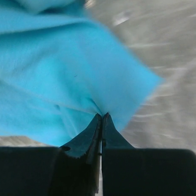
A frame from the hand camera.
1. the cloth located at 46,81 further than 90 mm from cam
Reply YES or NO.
YES
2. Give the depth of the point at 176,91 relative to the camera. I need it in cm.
about 19 cm
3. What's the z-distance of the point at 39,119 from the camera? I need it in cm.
about 19 cm
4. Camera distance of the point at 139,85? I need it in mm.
about 187 mm
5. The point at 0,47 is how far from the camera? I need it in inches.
about 6 in
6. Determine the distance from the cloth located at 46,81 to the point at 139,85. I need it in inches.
about 4 in
